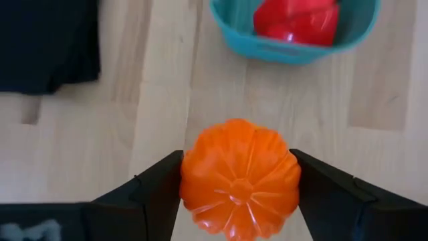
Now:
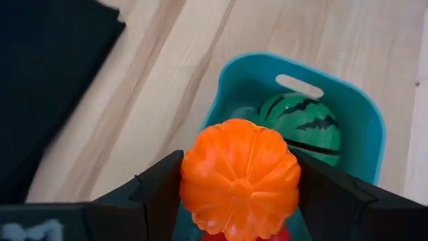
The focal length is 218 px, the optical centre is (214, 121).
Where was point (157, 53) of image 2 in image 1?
out of view
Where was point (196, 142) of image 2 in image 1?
moved
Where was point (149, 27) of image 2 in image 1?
out of view
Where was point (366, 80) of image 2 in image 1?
out of view
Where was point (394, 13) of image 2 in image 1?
out of view
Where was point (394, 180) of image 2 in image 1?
out of view
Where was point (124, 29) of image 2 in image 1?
out of view
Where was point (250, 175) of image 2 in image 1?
moved
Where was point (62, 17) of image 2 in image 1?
out of view
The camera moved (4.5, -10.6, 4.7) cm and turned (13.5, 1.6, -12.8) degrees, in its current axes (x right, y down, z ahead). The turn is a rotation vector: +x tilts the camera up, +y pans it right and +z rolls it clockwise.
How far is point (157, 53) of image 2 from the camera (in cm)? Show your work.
Match in image 1: out of view, so can't triangulate
Depth ≈ 20.4 cm
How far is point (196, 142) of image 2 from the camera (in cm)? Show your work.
Match in image 1: it moved, so can't triangulate
Depth ≈ 8.9 cm
